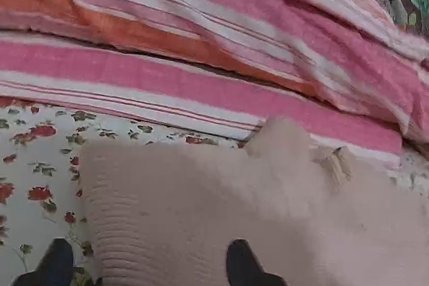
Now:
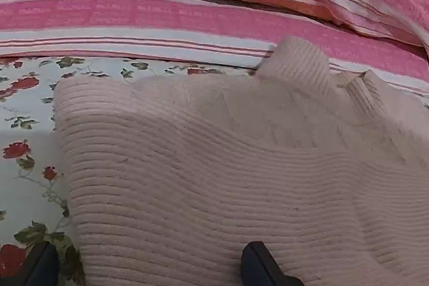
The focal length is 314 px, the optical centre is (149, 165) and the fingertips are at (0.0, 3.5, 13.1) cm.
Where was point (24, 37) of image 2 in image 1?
[39, 82]
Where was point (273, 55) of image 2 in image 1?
[260, 131]
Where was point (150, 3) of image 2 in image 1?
[156, 67]
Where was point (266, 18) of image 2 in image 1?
[258, 93]
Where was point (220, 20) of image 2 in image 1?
[217, 92]
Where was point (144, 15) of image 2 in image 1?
[150, 79]
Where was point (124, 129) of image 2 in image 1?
[140, 192]
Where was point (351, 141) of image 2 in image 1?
[320, 212]
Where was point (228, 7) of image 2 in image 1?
[224, 79]
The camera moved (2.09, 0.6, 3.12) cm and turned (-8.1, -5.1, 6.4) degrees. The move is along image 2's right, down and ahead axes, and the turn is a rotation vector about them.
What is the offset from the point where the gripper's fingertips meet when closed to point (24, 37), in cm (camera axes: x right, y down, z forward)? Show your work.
Match in image 1: (39, 82)
Lens distortion: too large to triangulate
Depth by eye ~ 24.3 cm
Right of the camera ~ -11.0 cm
Down from the camera ~ -11.3 cm
Offset = (right, down, depth) - fingertips = (-11.0, -11.3, 24.3) - (0.0, 3.5, 13.1) = (-11.0, -14.8, 11.2) cm
Between the fingers? no
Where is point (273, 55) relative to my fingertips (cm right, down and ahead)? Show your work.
Match in image 1: (260, 131)
Lens distortion: too large to triangulate
Depth by eye ~ 22.1 cm
Right of the camera ~ 9.6 cm
Down from the camera ~ -8.6 cm
Offset = (right, down, depth) - fingertips = (9.6, -8.6, 22.1) - (0.0, 3.5, 13.1) = (9.6, -12.1, 9.0) cm
Between the fingers? no
